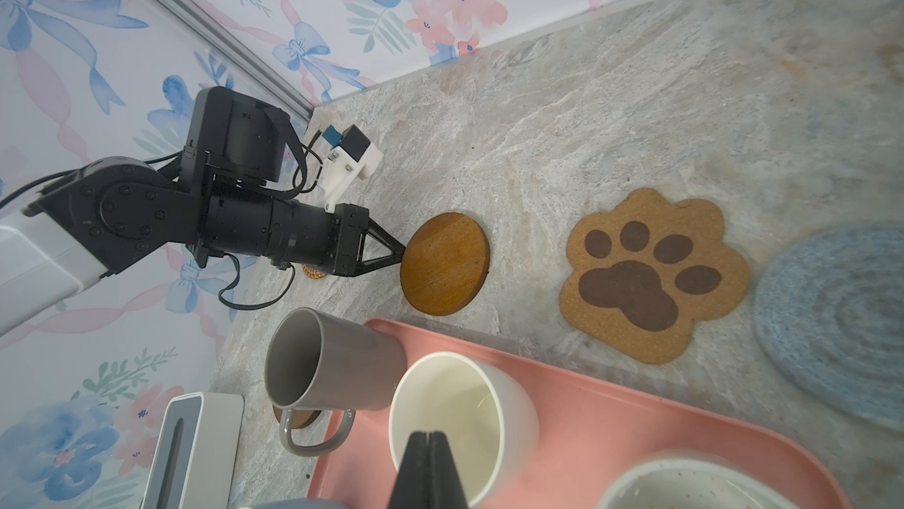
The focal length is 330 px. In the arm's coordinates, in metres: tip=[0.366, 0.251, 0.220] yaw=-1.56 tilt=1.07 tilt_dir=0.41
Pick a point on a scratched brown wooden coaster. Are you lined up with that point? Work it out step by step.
Scratched brown wooden coaster: at (443, 269)
Going straight down, the gripper lands at: (581, 445)
Error right in the picture ≈ -0.104 m
Error up in the picture ≈ 0.156 m
Picture right, in the arm's axes = (cos(yaw), sin(yaw)) = (cos(-1.56), sin(-1.56)) = (0.011, -1.000)
Picture up, in the arm's axes = (-sin(yaw), cos(yaw)) = (1.000, 0.011)
Move = error right × picture right + error up × picture up = -0.104 × (0.011, -1.000) + 0.156 × (1.000, 0.011) = (0.155, 0.106) m
New position = tip + move = (0.366, 0.251) + (0.155, 0.106) = (0.521, 0.357) m
Distance to move = √(0.155² + 0.106²) = 0.188 m
Lined up (within 0.02 m)? 0.188 ≥ 0.02, so no
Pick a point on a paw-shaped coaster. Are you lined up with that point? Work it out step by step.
Paw-shaped coaster: at (658, 276)
Going straight down, the gripper lands at: (581, 445)
Error right in the picture ≈ 0.077 m
Error up in the picture ≈ 0.103 m
Picture right, in the arm's axes = (cos(yaw), sin(yaw)) = (cos(-1.56), sin(-1.56)) = (0.011, -1.000)
Picture up, in the arm's axes = (-sin(yaw), cos(yaw)) = (1.000, 0.011)
Move = error right × picture right + error up × picture up = 0.077 × (0.011, -1.000) + 0.103 × (1.000, 0.011) = (0.104, -0.076) m
New position = tip + move = (0.366, 0.251) + (0.104, -0.076) = (0.470, 0.175) m
Distance to move = √(0.104² + (-0.076)²) = 0.129 m
Lined up (within 0.02 m)? 0.129 ≥ 0.02, so no
